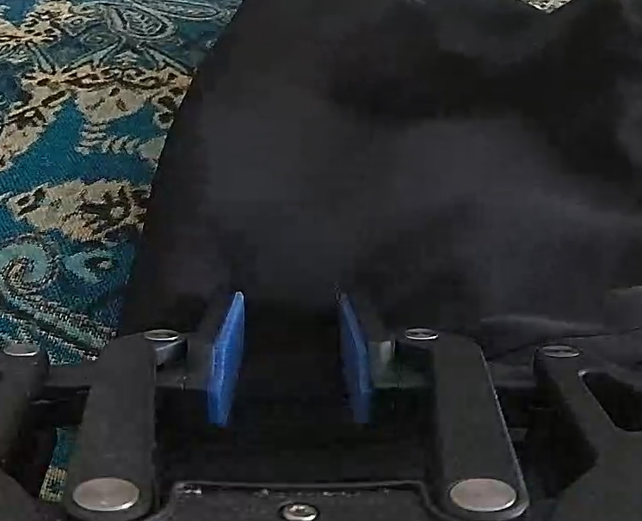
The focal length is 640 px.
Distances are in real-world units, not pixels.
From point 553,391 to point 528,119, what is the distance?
0.147 m

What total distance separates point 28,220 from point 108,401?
140mm

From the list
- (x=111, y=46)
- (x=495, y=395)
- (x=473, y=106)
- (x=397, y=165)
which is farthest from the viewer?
(x=111, y=46)

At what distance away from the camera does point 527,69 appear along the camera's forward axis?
216 mm

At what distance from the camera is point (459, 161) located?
0.651 ft

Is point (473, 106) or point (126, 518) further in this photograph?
point (473, 106)

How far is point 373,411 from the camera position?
0.104 m

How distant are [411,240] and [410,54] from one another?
0.293 feet

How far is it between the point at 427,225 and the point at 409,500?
11.6 centimetres

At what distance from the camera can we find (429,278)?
16.4 centimetres

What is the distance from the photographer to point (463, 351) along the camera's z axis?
3.96 inches

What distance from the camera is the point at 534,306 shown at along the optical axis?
0.161 meters

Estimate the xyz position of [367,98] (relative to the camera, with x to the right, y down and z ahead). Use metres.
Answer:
(0.016, -0.056, 0.217)

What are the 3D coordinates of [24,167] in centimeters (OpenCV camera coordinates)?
(-10.9, -3.2, 21.6)

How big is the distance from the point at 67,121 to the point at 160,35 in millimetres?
87

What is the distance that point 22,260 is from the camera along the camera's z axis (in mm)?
189

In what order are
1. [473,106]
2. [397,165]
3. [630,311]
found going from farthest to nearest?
[473,106] → [397,165] → [630,311]

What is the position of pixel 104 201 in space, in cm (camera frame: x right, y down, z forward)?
(-7.3, -1.9, 20.8)

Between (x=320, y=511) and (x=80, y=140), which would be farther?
(x=80, y=140)

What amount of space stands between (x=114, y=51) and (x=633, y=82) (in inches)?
9.02

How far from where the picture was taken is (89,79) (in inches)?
10.26

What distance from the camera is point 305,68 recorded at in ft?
0.728
